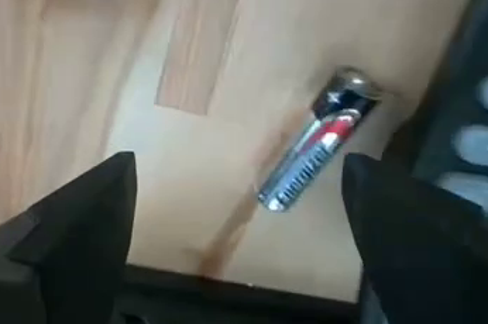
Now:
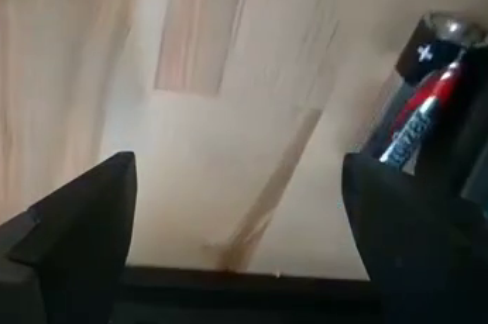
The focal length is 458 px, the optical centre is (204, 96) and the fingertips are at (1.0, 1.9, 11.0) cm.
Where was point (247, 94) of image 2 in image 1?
[230, 116]
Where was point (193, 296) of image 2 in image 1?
[174, 296]
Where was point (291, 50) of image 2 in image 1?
[269, 83]
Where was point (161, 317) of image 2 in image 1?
[144, 311]
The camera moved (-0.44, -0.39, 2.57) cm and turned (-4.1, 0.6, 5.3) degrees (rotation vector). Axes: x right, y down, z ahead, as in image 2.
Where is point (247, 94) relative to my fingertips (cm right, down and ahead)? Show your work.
In image 1: (230, 116)
Lens distortion: small
Corrected for the turn = (230, 116) rotated by (4.1, -0.6, -5.3) degrees = (225, 81)
Disparity in x = 225 − 247 = -22 px
Pixels from centre = 225 − 204 = 21 px
Depth = (focal length × move right − pixels from centre × move ahead) ÷ disparity = (458 × (-0.44) − 21 × 2.57) ÷ (-22) = (-201.52 − 53.97) ÷ (-22) = -255.49 ÷ (-22) = 11.6 cm
Right of the camera = (x − centre x) × depth ÷ focal length = (247 − 204) × 11.6 ÷ 458 = 1.1 cm
Down from the camera = (y − centre y) × depth ÷ focal length = (94 − 96) × 11.6 ÷ 458 = -0.1 cm
From the fingertips = (right, down, depth) − fingertips = (1.1, -0.1, 11.6) − (1.0, 1.9, 11.0) = (0.1, -2.0, 0.6) cm
Between the fingers? maybe
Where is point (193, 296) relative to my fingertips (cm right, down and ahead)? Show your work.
In image 1: (174, 296)
Lens distortion: small
Corrected for the turn = (174, 296) rotated by (4.1, -0.6, -5.3) degrees = (187, 260)
Disparity in y = 260 − 296 = -36 px
Pixels from centre = 260 − 96 = 164 px
Depth = (focal length × move down − pixels from centre × move ahead) ÷ disparity = (458 × (-0.39) − 164 × 2.57) ÷ (-36) = (-178.62 − 421.48) ÷ (-36) = -600.1 ÷ (-36) = 16.7 cm
Right of the camera = (x − centre x) × depth ÷ focal length = (193 − 204) × 16.7 ÷ 458 = -0.4 cm
Down from the camera = (y − centre y) × depth ÷ focal length = (296 − 96) × 16.7 ÷ 458 = 7.3 cm
From the fingertips = (right, down, depth) − fingertips = (-0.4, 7.3, 16.7) − (1.0, 1.9, 11.0) = (-1.4, 5.4, 5.7) cm
Between the fingers? no
